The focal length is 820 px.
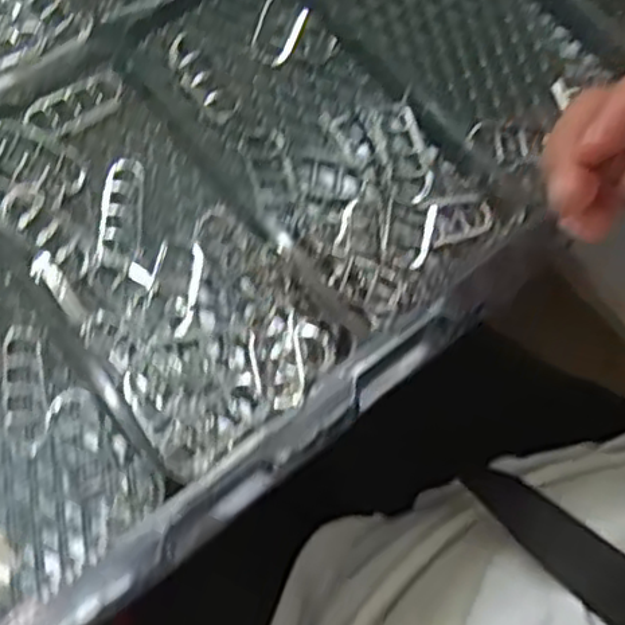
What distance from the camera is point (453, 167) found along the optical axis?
1.392ft

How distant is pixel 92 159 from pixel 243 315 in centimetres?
10.8

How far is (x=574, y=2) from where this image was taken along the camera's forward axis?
0.46m

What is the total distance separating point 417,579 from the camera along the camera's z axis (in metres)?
0.44

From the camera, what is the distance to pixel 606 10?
1.524ft

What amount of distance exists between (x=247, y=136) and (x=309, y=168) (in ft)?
0.11

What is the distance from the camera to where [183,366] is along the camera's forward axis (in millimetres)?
366

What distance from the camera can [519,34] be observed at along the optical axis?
1.489 ft

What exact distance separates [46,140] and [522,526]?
271 millimetres

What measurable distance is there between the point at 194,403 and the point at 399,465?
156 mm

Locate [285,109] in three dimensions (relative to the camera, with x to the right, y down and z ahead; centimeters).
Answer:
(-1.4, -10.4, 42.0)

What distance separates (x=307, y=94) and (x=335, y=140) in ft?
0.10

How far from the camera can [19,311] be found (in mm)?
363

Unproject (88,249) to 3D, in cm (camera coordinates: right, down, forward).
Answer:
(-10.5, -2.9, 37.5)

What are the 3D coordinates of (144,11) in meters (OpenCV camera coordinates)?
(-0.087, -0.158, 0.410)

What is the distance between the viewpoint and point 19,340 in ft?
1.19

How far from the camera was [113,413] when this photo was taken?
1.186 ft

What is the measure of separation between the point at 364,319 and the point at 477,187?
0.09 m
